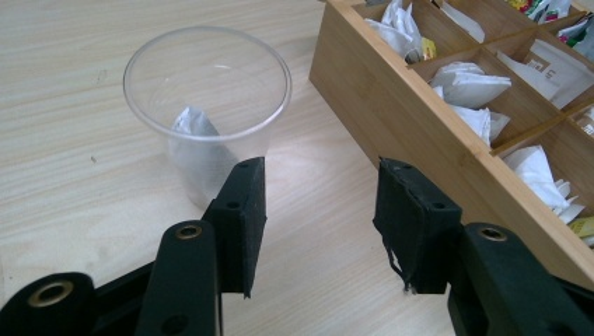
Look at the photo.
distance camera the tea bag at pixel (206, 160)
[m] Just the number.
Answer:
0.139
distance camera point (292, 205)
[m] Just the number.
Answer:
0.209
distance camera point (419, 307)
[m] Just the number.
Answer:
0.185
